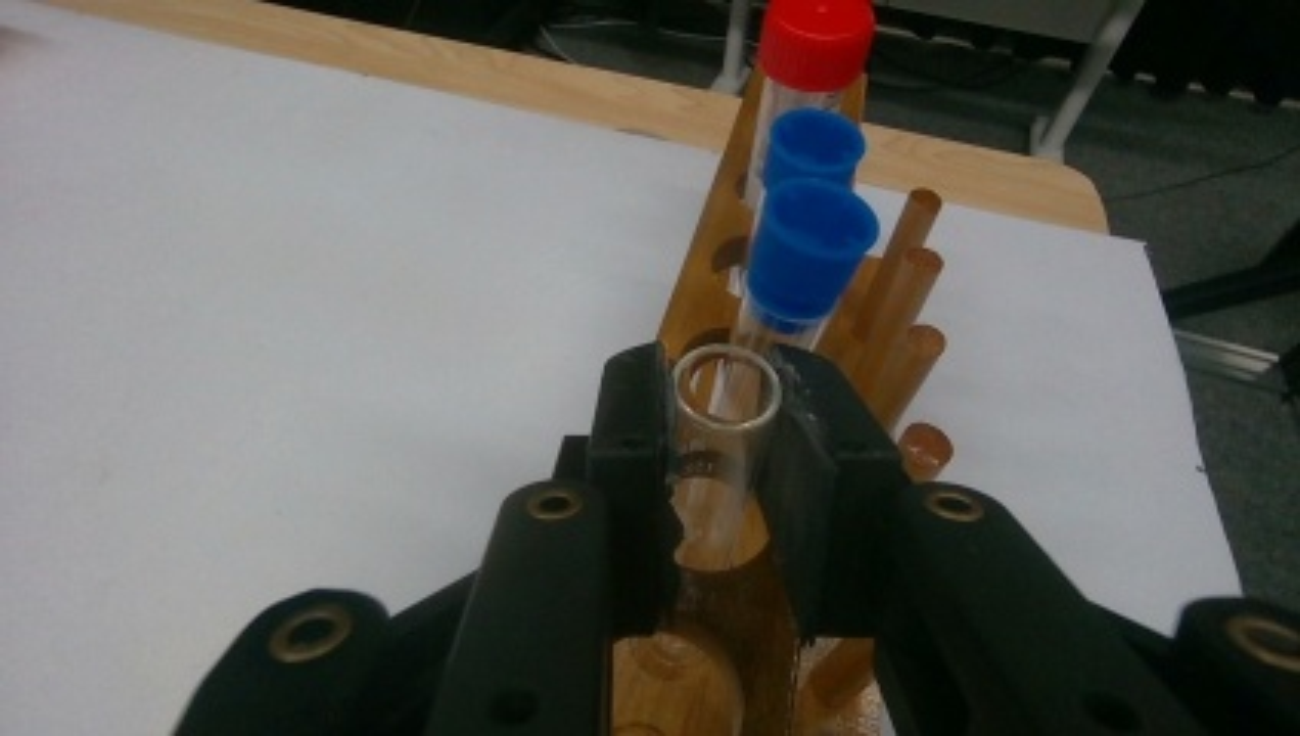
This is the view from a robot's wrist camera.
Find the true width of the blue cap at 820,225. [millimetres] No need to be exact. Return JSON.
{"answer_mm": 12}

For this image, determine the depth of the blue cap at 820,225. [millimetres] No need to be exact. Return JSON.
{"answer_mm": 77}

